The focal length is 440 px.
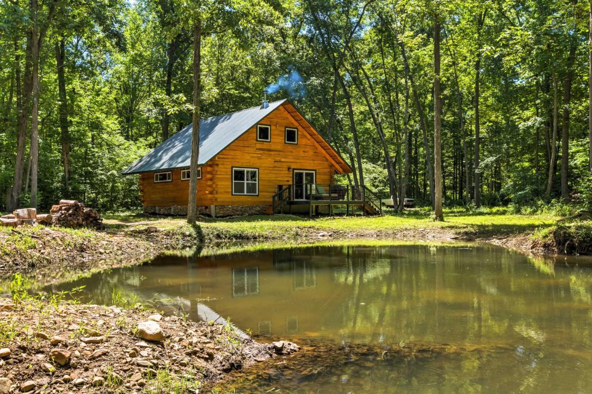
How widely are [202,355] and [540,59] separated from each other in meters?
22.7

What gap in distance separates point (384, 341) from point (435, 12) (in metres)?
16.7

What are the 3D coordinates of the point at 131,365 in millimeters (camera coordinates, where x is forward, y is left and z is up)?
(3703, 1383, -1412)

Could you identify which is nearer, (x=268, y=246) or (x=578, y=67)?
(x=268, y=246)

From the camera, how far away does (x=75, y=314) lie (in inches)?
182

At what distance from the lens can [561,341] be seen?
187 inches

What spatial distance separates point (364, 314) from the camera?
591cm

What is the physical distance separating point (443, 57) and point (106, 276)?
2586cm

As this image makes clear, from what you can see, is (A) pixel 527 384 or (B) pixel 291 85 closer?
(A) pixel 527 384

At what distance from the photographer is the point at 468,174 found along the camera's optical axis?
106 ft

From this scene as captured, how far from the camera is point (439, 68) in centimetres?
1962

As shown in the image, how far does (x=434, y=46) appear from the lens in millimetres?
19641

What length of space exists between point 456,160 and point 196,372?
137 ft

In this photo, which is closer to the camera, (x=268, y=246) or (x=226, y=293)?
(x=226, y=293)

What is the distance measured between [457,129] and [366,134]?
8.26 metres

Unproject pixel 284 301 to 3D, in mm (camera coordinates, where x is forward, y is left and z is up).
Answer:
(6730, 180, -1601)

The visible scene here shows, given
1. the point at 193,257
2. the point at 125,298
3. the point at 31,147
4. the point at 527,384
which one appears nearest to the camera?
the point at 527,384

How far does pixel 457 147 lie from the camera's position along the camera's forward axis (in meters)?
35.4

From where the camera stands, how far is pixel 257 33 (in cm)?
3062

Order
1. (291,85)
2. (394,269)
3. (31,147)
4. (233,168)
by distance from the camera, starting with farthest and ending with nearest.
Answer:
(291,85), (233,168), (31,147), (394,269)

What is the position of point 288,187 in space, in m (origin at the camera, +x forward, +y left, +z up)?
(23.91, 0.41, 0.53)

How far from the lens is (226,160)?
2312 centimetres

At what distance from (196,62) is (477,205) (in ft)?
63.5
